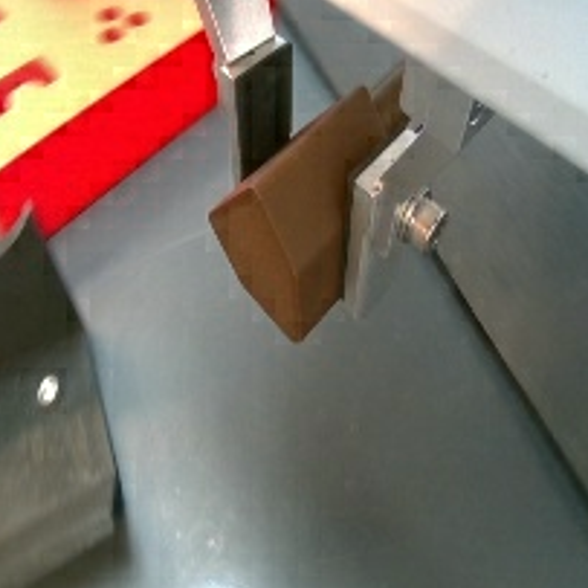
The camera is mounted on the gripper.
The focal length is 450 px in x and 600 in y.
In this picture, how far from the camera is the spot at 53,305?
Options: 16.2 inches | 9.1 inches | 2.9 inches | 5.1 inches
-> 9.1 inches
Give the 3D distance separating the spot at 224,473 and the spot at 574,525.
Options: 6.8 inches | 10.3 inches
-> 6.8 inches
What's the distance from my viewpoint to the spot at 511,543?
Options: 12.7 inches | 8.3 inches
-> 8.3 inches
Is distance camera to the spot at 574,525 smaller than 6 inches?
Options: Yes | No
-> No
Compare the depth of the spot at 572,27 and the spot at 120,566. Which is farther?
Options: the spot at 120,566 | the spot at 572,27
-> the spot at 120,566
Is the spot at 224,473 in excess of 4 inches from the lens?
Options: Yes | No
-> Yes
